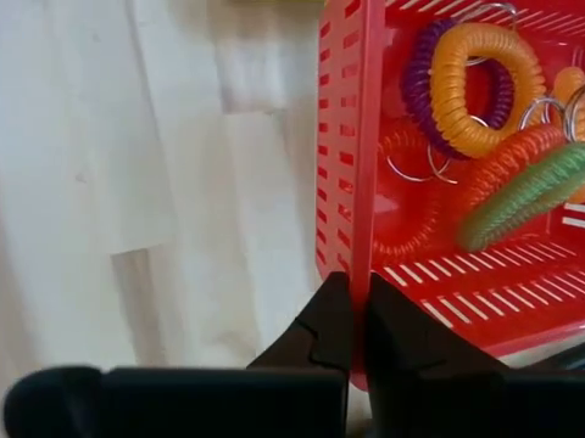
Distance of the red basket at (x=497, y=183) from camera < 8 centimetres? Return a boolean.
false

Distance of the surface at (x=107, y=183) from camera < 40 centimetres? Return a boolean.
true

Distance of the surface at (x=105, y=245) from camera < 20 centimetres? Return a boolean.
false

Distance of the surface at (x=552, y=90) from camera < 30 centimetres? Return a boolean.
true

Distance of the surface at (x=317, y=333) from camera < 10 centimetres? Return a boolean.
true

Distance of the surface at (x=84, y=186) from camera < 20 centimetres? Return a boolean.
false

